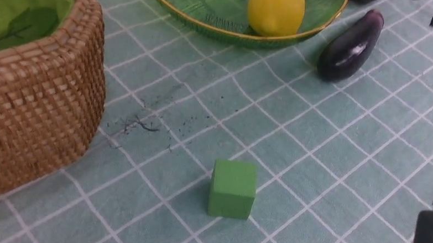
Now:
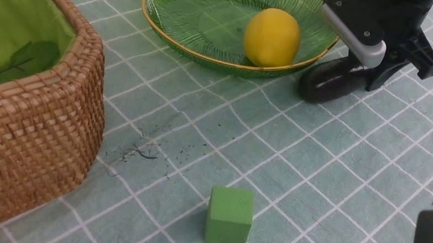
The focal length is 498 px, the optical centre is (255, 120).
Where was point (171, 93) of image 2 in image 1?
[172, 63]
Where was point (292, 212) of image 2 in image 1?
[295, 186]
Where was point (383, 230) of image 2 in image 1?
[387, 204]
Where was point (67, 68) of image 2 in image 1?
[66, 35]
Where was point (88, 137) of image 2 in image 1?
[88, 107]
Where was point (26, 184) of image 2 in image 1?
[27, 155]
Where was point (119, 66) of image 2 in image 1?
[120, 35]
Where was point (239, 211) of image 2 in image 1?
[242, 184]
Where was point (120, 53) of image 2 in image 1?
[121, 22]
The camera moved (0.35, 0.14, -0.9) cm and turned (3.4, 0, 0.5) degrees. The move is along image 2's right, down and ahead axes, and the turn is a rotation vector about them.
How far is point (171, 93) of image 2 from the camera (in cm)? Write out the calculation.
Match in image 1: (172, 63)
Lens distortion: small
With the camera's turn undone = (172, 63) rotated by (-3.4, 0, -0.5) degrees = (172, 93)
Shift in x = 172 − 171 = 1 px, too small to triangulate
Depth ≈ 56.4 cm
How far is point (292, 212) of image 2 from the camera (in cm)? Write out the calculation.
Match in image 1: (295, 186)
Lens distortion: small
With the camera's turn undone = (295, 186) rotated by (-3.4, 0, -0.5) degrees = (296, 216)
Shift in x = 296 − 292 = 4 px, too small to triangulate
Depth ≈ 48.0 cm
